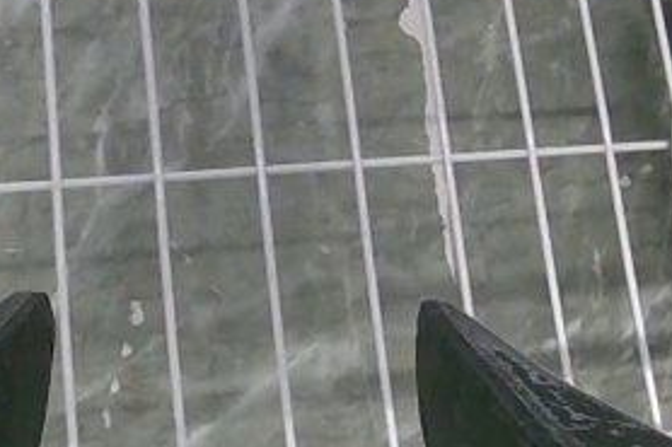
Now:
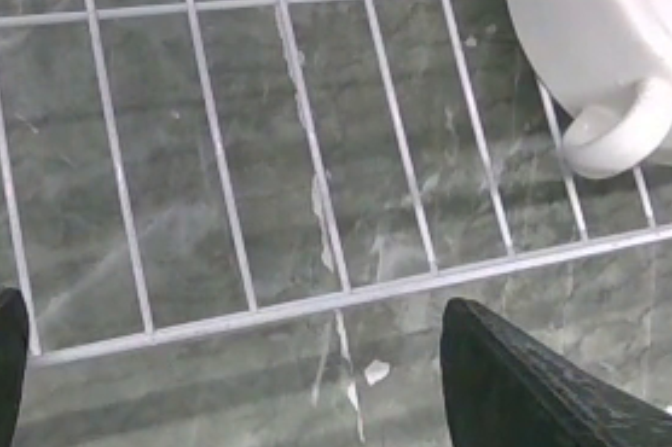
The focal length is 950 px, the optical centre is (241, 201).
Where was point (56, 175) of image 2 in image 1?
[206, 306]
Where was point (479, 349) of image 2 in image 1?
on the gripper
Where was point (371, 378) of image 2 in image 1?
out of view
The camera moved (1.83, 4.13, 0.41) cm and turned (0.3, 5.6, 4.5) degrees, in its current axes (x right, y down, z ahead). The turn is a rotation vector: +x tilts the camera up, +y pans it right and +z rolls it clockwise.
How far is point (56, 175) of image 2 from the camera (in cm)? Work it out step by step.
In image 1: (206, 306)
Lens distortion: small
Without the rotation = (206, 306) rotated by (-0.3, -5.6, -4.5) degrees = (121, 318)
Parallax in y = 318 − 175 = 143 px
Pixels from centre = 318 − 201 = 117 px
Depth = (focal length × move down − pixels from centre × move ahead) ÷ parallax = (950 × 4.13 − 117 × 0.41) ÷ 143 = (3923.5 − 47.97) ÷ 143 = 3875.53 ÷ 143 = 27.1 cm
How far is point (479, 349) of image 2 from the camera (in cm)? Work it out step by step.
In image 1: it moves with the camera, so can't triangulate
Depth by eye ≈ 13.1 cm
